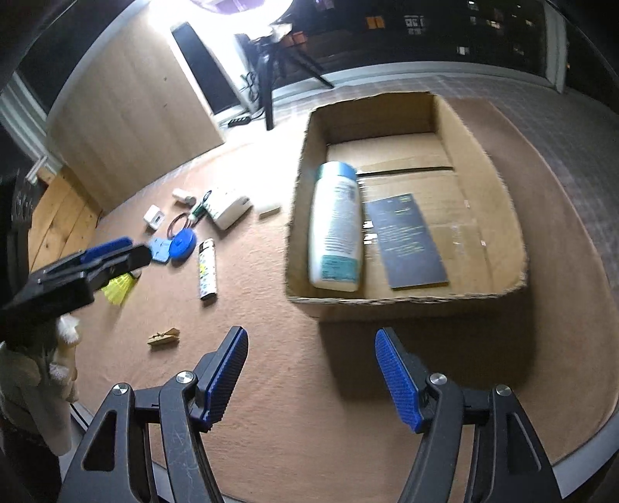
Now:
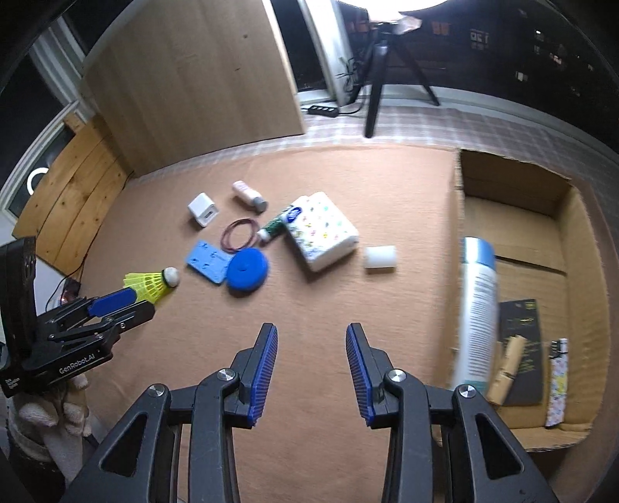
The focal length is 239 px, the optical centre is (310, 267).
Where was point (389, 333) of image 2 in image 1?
[277, 254]
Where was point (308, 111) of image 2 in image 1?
[228, 125]
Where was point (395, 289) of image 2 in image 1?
[281, 222]
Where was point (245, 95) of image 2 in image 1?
[175, 124]
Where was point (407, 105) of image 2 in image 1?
[305, 96]
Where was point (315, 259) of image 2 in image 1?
[218, 219]
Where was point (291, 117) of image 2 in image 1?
[212, 133]
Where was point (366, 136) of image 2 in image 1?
[268, 129]
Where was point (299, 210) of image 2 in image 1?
[210, 191]
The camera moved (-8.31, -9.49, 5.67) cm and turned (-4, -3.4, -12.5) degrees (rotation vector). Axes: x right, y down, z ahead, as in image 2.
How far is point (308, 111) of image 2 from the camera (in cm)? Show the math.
Same point in image 1: (228, 125)
Lens distortion: too large to triangulate
Estimated depth ≈ 40.4 cm
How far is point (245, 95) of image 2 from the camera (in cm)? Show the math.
Same point in image 1: (175, 124)
Lens distortion: too large to triangulate
Estimated depth ≈ 32.6 cm
